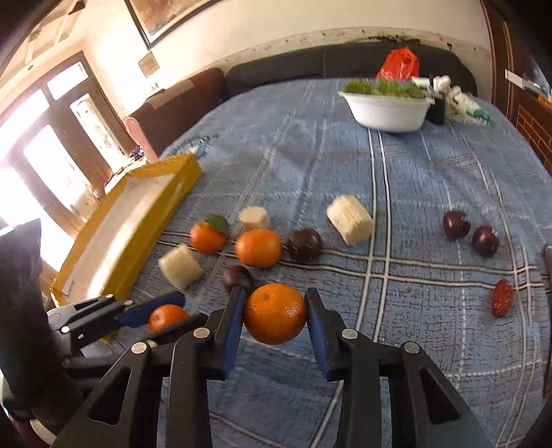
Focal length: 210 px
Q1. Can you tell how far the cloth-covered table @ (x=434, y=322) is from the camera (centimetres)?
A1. 10.9

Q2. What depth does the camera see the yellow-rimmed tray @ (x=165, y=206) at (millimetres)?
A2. 269

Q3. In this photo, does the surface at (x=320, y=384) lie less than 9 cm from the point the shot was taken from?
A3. nope

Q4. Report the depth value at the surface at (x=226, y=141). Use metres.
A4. 0.392

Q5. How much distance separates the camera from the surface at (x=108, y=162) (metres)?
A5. 2.325

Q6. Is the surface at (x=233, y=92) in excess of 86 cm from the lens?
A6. yep

